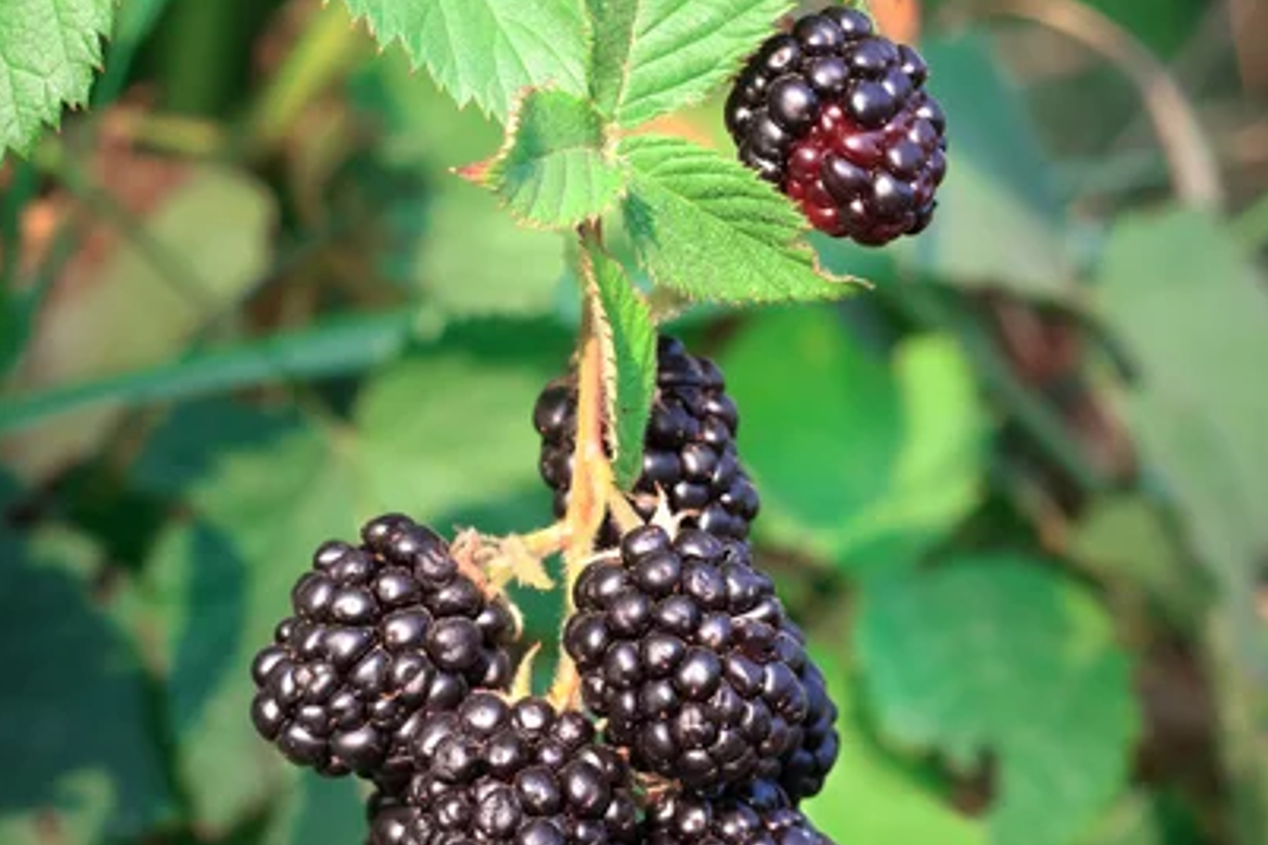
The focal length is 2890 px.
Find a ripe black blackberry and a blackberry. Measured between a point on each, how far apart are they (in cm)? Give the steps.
Ripe black blackberry: at (504, 830), depth ≈ 22.6 cm
Blackberry: at (377, 650), depth ≈ 23.6 cm
Offset across the image ≈ 1.7 cm
Depth offset = 23.6 − 22.6 = 1.0 cm
Distance = √(offset across the image² + depth offset²) = √(1.7² + 1.0²) = 2.0 cm
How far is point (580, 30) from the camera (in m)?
0.240
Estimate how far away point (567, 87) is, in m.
0.237
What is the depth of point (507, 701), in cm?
23.3
